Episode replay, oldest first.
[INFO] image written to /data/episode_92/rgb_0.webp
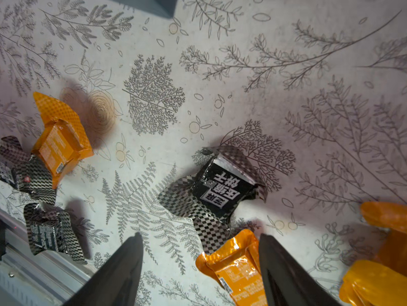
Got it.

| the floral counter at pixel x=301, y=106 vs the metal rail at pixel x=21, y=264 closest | the floral counter |
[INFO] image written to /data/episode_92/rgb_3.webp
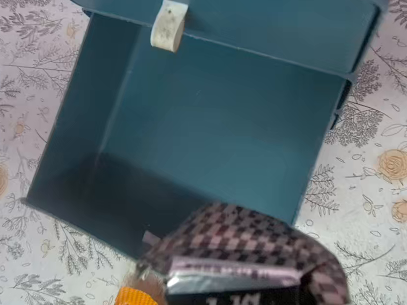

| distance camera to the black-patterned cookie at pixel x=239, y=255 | 80 millimetres |
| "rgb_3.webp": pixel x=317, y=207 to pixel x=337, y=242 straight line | 35 millimetres |
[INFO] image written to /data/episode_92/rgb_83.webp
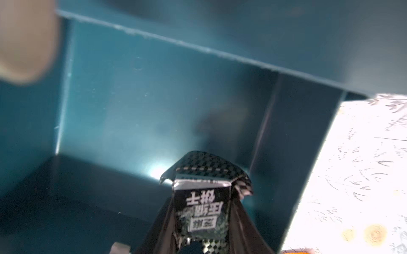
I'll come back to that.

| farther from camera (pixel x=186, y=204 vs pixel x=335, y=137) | pixel x=335, y=137 |
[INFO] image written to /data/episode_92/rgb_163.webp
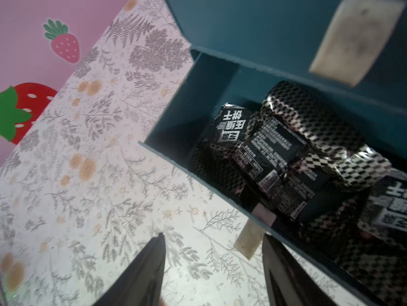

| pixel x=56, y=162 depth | 373 millimetres |
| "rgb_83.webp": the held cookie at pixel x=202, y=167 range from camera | 85 millimetres |
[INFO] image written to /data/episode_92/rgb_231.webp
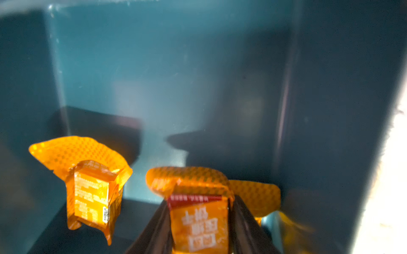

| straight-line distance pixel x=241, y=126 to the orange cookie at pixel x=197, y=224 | 66 millimetres |
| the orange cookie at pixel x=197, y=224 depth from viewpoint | 75 millimetres |
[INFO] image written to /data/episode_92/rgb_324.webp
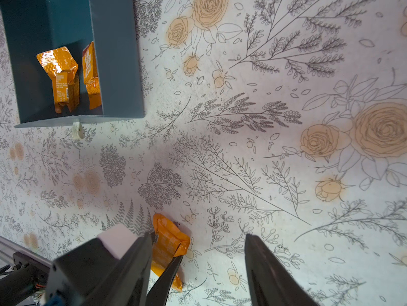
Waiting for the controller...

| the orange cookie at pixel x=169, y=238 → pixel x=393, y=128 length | 222 millimetres |
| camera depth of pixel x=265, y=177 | 172 millimetres |
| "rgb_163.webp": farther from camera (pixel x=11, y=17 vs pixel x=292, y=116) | pixel x=11, y=17 |
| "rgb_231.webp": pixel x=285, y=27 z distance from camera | 90 millimetres |
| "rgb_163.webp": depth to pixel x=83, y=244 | 291 millimetres |
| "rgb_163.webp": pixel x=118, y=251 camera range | 266 millimetres |
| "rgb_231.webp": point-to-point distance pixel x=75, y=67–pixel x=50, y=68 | 19 millimetres |
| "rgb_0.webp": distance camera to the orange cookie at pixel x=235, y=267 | 129 millimetres |
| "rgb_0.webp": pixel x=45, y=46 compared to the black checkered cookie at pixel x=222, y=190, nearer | the black checkered cookie at pixel x=222, y=190 |
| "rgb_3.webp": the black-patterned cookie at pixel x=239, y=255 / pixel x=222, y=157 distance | 190 millimetres |
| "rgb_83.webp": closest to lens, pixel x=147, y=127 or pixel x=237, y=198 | pixel x=237, y=198 |
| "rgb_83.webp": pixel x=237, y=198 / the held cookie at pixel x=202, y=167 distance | 27 millimetres |
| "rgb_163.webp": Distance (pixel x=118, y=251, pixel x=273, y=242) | 260 millimetres |
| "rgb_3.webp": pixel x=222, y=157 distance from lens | 269 millimetres |
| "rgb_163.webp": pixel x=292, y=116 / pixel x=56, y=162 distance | 448 millimetres |
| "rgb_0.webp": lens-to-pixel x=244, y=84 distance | 124 millimetres |
